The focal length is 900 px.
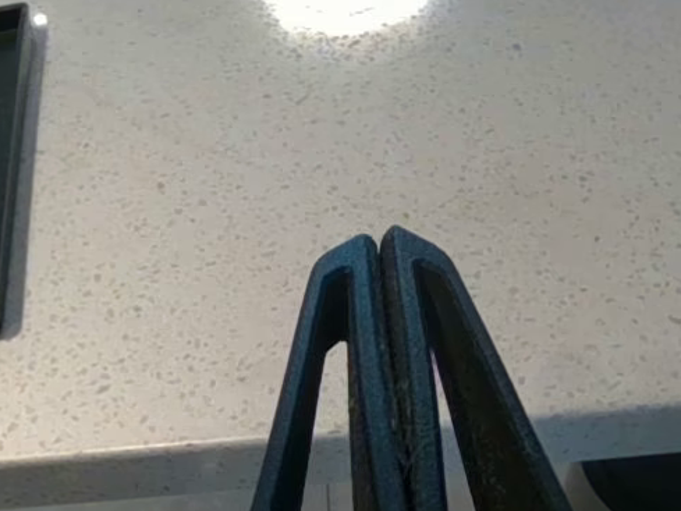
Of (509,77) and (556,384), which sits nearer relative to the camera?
(556,384)

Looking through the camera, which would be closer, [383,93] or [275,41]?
[383,93]

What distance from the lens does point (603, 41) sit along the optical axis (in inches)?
18.38

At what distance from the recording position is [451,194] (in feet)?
1.313

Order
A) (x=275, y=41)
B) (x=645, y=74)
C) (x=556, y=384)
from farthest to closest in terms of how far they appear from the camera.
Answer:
(x=275, y=41), (x=645, y=74), (x=556, y=384)

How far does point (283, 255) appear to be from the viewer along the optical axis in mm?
382

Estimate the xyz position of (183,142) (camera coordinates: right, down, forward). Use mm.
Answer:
(-78, -54, 439)

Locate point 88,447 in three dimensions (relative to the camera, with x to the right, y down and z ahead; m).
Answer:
(-0.094, 0.071, 0.322)

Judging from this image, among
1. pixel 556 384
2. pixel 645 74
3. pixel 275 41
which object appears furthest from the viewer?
pixel 275 41

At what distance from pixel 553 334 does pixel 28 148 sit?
27.3cm

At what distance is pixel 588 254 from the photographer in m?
0.370

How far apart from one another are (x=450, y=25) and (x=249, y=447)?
0.271 meters

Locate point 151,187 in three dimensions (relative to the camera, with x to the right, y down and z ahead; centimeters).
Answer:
(-9.0, -3.1, 41.8)

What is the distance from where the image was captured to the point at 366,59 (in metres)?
0.473

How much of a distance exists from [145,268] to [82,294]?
0.029m

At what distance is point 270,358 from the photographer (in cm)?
34.4

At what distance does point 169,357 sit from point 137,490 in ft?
0.174

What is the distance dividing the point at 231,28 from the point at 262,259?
179 millimetres

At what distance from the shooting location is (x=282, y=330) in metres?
0.354

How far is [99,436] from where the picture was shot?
0.326 metres

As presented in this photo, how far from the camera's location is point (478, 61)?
0.463 meters
